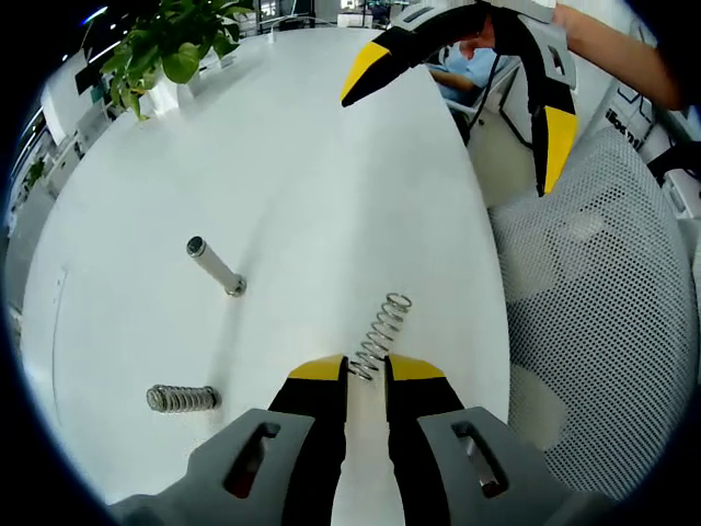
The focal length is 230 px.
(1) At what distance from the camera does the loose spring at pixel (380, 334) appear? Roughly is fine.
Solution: ~5 inches
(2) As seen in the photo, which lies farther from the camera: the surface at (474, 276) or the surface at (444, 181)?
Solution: the surface at (444, 181)
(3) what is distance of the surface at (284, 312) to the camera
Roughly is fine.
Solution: ~6 inches
